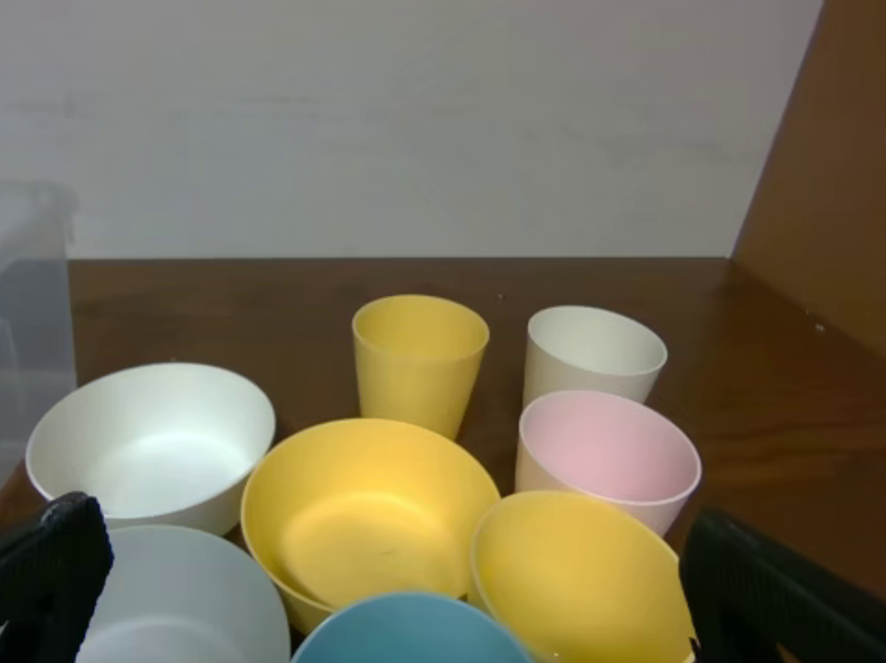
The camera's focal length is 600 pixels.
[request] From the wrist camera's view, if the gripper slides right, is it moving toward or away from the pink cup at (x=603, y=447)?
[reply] Toward
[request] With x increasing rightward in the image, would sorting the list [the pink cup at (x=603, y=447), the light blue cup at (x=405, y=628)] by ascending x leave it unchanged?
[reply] No
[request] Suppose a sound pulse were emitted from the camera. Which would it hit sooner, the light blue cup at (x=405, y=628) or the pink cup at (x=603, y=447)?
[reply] The light blue cup
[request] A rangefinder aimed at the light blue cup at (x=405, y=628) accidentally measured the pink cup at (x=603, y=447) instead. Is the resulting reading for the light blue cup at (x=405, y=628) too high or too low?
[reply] Too high
